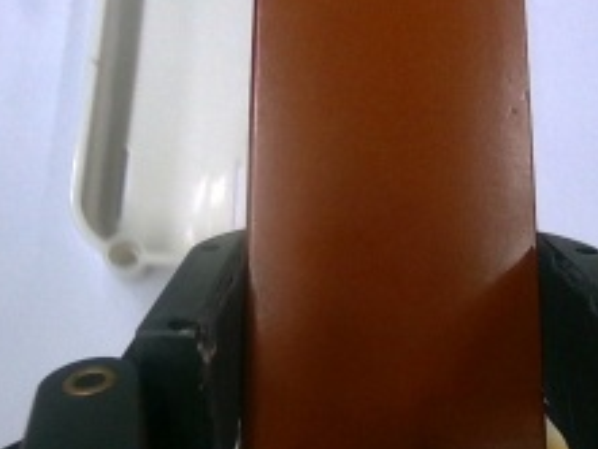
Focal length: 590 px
Q: does point <87, 147> sit closer to the lens than point <347, 236> does
A: No.
Q: Tell me how far into the scene point <523, 106> sits, measured from the camera. Reply in plain English.
A: 89 millimetres or so.
Q: quick q: point <328, 144> farther from cam than point <212, 47>?
A: No.
Q: Depth reading at point <353, 244>? Reply in plain English.
A: It's about 85 millimetres away.
Q: What depth would a depth sensor at the camera report for point <461, 396>? Reply in plain English.
A: Estimated at 80 millimetres.
Q: how far point <212, 47> from point <328, 144>
Reply in plain English.
A: My estimate is 245 millimetres.
